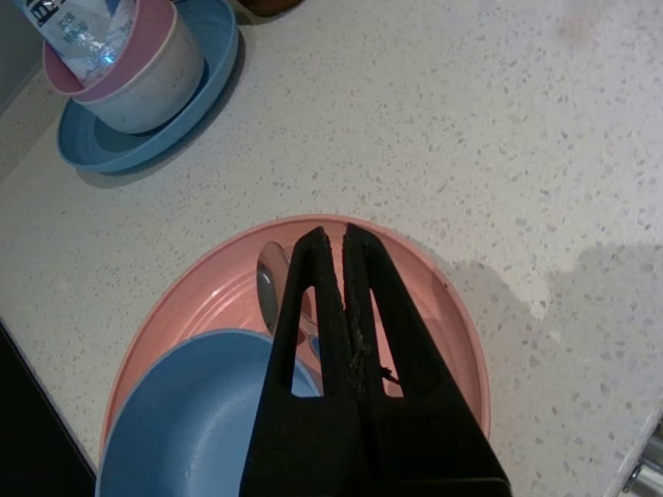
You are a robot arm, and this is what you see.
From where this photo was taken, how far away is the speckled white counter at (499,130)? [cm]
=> 29.6
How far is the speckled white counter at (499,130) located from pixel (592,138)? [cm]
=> 4.8
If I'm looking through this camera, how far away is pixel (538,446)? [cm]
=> 20.9
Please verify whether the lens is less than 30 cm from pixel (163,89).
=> No.
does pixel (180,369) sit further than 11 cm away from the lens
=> Yes.
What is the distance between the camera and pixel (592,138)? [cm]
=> 26.8
